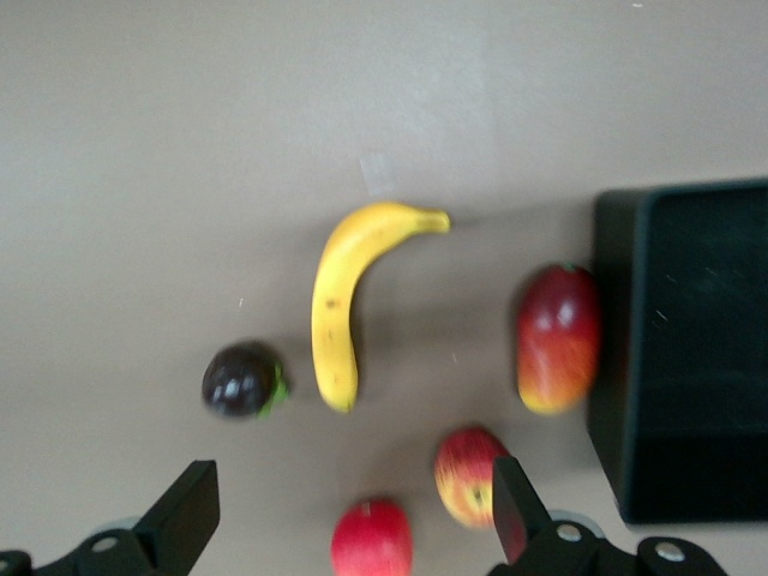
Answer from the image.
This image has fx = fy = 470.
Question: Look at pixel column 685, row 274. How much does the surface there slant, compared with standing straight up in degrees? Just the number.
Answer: 90

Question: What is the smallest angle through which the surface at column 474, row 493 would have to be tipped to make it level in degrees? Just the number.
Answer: 9

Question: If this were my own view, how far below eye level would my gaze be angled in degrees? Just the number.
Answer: 73

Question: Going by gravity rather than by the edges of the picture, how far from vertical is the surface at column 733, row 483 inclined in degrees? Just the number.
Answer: 3

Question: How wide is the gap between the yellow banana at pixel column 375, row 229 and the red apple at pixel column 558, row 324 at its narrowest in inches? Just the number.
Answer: 2.9

